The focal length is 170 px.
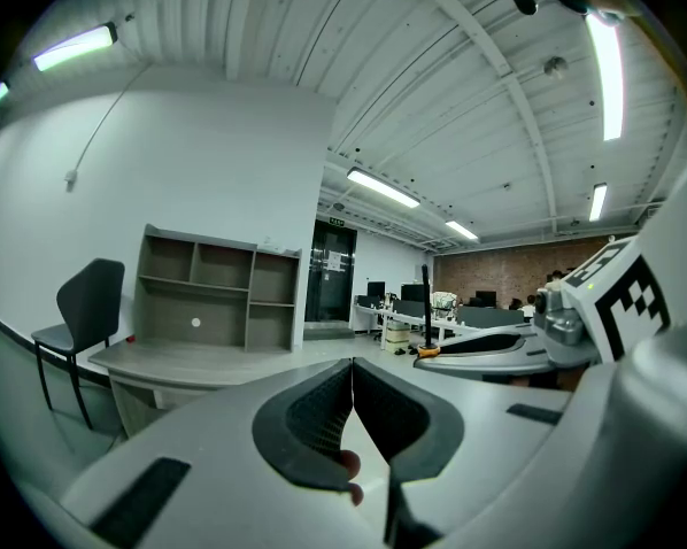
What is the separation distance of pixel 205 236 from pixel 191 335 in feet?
1.898

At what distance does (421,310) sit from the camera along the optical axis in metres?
2.520

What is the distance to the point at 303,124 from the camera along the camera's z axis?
3.722ft

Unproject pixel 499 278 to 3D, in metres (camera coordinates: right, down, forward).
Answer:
(4.086, 0.108, 3.640)

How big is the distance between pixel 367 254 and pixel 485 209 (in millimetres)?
2885

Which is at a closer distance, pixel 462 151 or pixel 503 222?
pixel 462 151

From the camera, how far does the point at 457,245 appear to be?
4.638 metres

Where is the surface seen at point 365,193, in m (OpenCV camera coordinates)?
(0.400, -1.470, 2.960)

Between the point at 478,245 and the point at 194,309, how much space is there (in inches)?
230.61

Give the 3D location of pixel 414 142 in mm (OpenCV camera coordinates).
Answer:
(844, -1597, 1714)

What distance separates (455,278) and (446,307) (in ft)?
7.145

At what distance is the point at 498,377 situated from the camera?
7.6 centimetres

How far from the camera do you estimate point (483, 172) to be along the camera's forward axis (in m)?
1.879

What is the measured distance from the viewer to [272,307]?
40.31 inches

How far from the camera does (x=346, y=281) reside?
14.216 feet

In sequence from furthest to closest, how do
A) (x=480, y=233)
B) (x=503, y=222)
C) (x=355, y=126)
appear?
(x=480, y=233) → (x=503, y=222) → (x=355, y=126)

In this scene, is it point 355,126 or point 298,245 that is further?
point 355,126

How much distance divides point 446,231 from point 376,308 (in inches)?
110.44

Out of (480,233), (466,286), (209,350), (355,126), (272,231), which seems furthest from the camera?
(466,286)

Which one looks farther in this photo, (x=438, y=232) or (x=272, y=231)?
(x=438, y=232)

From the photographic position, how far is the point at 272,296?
1.026m

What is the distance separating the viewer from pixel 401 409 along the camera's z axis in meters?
0.063

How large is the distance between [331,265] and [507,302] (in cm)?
461.4
